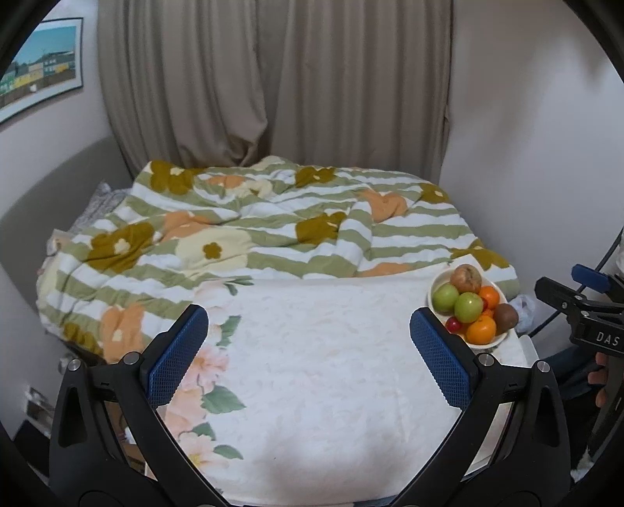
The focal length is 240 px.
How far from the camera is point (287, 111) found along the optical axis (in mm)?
1233

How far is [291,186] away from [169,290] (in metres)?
0.75

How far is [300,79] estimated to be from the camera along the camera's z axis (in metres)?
1.14

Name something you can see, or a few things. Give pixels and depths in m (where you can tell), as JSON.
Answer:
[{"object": "kiwi", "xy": [506, 316], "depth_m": 0.307}, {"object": "plate", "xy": [437, 317]}]

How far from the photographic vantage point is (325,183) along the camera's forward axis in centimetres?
120.4

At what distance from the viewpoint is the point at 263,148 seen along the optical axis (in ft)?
4.50

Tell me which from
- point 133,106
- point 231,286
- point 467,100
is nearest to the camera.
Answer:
point 231,286

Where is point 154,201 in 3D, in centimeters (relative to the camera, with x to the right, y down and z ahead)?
(-71.7, -17.2, 92.7)

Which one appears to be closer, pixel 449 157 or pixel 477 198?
pixel 477 198

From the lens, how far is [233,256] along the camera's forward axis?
788mm

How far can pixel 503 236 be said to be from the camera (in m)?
0.84

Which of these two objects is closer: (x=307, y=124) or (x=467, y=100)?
(x=467, y=100)

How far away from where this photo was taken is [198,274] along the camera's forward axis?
28.70 inches

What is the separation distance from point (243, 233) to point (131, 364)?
2.612ft

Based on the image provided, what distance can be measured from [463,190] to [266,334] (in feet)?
4.19

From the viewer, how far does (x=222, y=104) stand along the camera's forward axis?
3.545 ft

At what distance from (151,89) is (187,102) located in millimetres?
287

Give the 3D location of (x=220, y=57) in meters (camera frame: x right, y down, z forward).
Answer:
(-0.472, -0.946, 0.923)
